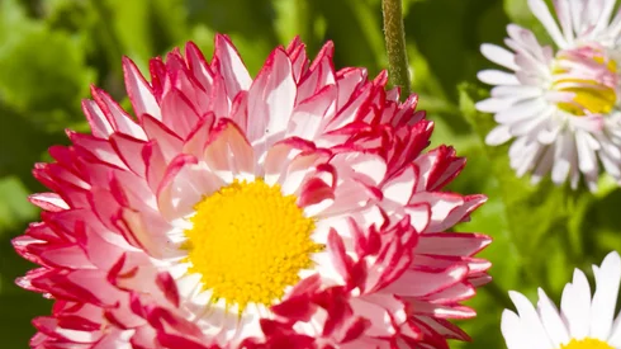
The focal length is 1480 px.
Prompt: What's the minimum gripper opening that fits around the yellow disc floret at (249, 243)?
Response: 1.1 cm

